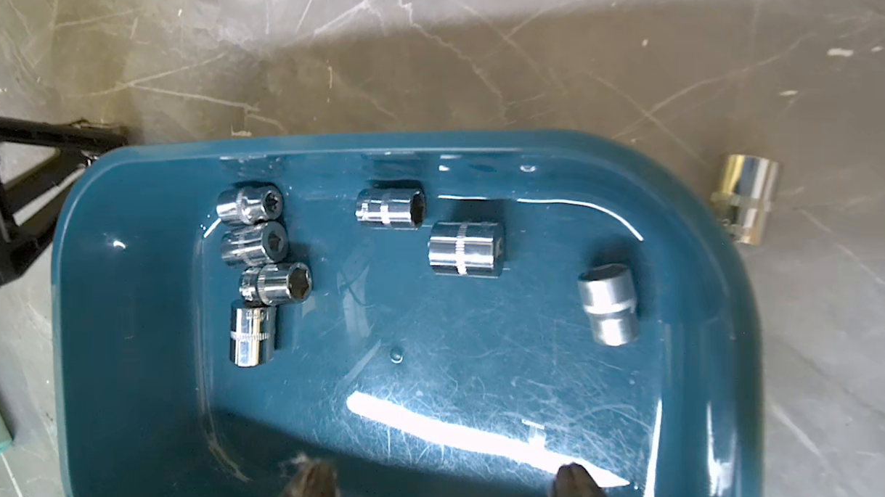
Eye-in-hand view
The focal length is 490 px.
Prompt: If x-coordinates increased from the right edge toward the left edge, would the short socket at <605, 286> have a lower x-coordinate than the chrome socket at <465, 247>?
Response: Yes.

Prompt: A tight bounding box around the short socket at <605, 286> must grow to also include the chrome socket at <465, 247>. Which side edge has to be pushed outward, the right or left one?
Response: Left.

